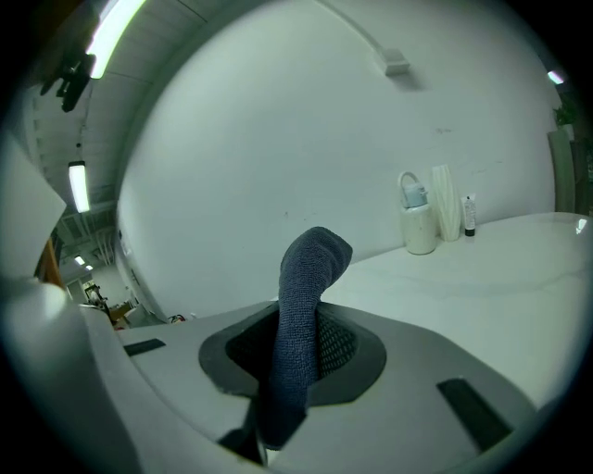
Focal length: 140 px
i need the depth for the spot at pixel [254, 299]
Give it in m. ~0.643 meters
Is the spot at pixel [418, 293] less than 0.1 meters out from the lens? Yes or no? No
